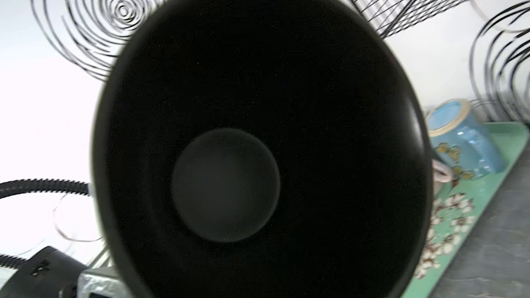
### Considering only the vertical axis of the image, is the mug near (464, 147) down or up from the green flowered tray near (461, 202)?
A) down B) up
B) up

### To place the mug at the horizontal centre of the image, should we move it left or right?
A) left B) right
A) left

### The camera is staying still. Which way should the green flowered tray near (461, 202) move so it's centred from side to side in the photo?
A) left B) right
A) left

